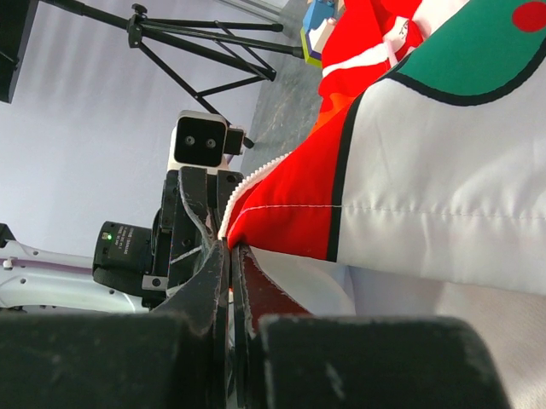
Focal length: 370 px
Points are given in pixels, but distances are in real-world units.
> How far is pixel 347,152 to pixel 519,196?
Around 6.6 cm.
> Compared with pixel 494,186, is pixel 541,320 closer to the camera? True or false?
False.
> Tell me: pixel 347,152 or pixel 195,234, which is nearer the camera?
Pixel 347,152.
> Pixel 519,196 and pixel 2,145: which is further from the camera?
Pixel 2,145.
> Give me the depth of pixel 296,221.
Around 14.5 cm.
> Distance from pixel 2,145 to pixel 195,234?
Around 74.7 cm.
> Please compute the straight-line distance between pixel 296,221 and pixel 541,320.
Around 13.3 cm.
